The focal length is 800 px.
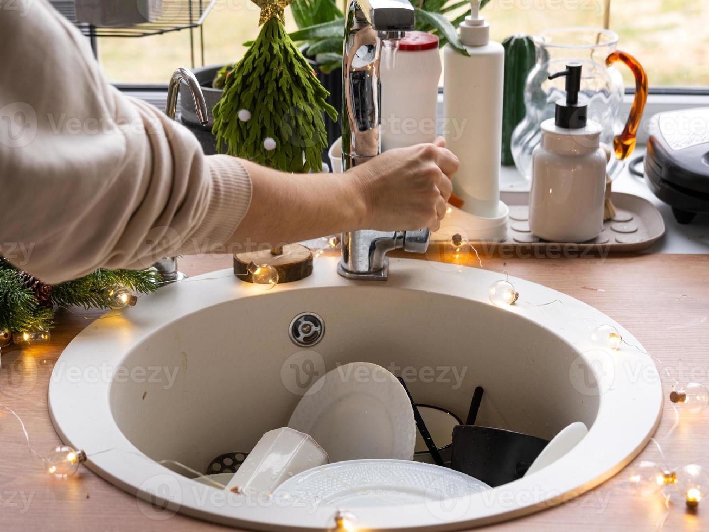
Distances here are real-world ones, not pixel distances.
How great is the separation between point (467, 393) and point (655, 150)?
46 centimetres

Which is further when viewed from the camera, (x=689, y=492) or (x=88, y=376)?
(x=88, y=376)

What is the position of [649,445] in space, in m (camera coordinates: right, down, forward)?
(0.24, 0.15, 0.66)

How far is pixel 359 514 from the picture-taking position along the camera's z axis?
0.56 m

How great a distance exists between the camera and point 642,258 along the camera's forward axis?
1.01 metres

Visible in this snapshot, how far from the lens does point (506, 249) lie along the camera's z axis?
3.37 feet

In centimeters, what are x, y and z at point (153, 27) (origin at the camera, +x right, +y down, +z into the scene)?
(-28, -33, 111)

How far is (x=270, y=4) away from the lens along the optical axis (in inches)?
34.9

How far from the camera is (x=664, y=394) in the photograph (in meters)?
0.72

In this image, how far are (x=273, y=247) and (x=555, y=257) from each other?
370mm

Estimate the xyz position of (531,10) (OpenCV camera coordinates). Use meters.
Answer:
(0.67, -0.97, 3.08)

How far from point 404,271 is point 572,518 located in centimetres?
44

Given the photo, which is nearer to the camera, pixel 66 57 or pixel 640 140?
pixel 66 57

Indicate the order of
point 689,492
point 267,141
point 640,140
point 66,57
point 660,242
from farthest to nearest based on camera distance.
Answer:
point 640,140
point 660,242
point 267,141
point 689,492
point 66,57

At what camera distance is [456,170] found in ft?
3.11

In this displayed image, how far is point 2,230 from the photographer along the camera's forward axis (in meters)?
0.49

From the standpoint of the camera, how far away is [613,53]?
111 centimetres

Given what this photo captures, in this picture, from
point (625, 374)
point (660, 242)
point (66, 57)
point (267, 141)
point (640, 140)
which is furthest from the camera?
point (640, 140)

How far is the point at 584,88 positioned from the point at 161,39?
2.54 m

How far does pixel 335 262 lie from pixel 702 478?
1.66 feet

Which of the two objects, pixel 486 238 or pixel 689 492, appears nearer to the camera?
pixel 689 492

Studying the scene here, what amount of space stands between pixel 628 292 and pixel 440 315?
0.70ft

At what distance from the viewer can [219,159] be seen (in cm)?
67
